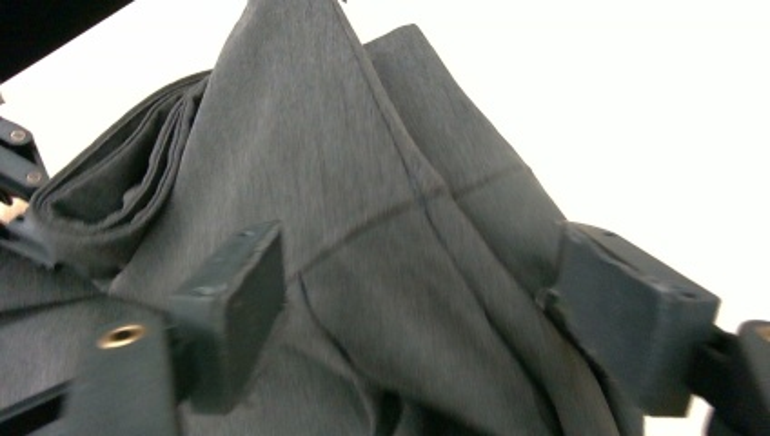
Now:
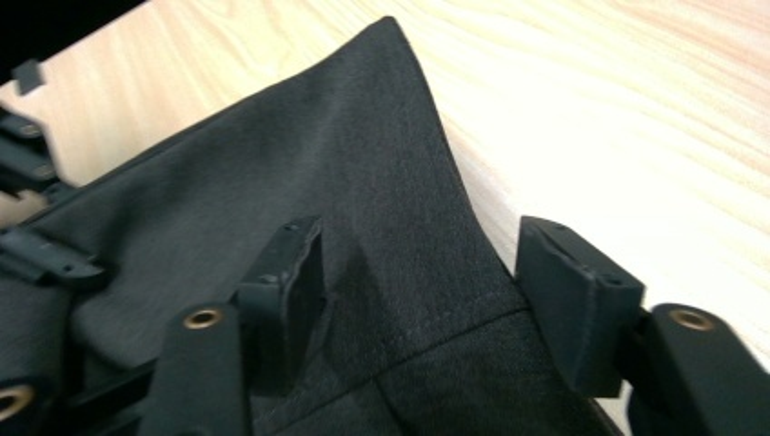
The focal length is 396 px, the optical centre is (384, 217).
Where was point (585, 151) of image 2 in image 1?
[512, 99]
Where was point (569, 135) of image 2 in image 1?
[497, 88]
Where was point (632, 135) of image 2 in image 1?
[548, 82]
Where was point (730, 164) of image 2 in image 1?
[624, 95]
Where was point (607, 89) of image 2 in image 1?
[525, 51]
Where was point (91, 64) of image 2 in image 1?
[51, 80]
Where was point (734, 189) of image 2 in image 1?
[629, 113]
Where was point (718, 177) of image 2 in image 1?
[616, 105]
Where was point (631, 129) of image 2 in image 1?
[546, 79]
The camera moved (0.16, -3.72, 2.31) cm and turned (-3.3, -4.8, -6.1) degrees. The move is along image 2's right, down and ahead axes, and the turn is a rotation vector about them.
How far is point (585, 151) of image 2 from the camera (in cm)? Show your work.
In image 1: (512, 99)
Lens distortion: small
Corrected for the turn = (512, 99) rotated by (3.3, 4.8, 6.1) degrees = (566, 86)
Parallax in y = 86 − 151 = -65 px
Pixels from centre = 86 − 217 = -131 px
Depth = (focal length × move down − pixels from centre × move ahead) / parallax = (396 × (-3.72) − (-131) × 2.31) / (-65) = (-1473.12 − (-302.61)) / (-65) = -1170.51 / (-65) = 18.0 cm
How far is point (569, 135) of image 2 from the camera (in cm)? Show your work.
In image 1: (497, 88)
Lens distortion: small
Corrected for the turn = (497, 88) rotated by (3.3, 4.8, 6.1) degrees = (552, 73)
Parallax in y = 73 − 135 = -62 px
Pixels from centre = 73 − 217 = -144 px
Depth = (focal length × move down − pixels from centre × move ahead) / parallax = (396 × (-3.72) − (-144) × 2.31) / (-62) = (-1473.12 − (-332.64)) / (-62) = -1140.48 / (-62) = 18.4 cm
